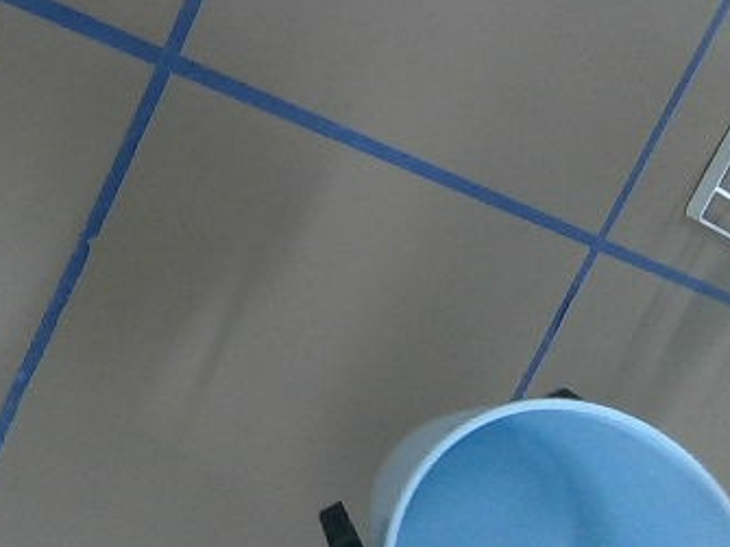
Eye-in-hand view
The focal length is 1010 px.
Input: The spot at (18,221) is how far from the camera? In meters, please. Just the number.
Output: 0.495
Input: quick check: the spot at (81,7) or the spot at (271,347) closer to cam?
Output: spot at (81,7)
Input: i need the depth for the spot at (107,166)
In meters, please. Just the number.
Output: 0.512
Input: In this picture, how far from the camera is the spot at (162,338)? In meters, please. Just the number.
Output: 0.579
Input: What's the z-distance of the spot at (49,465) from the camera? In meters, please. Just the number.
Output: 0.568
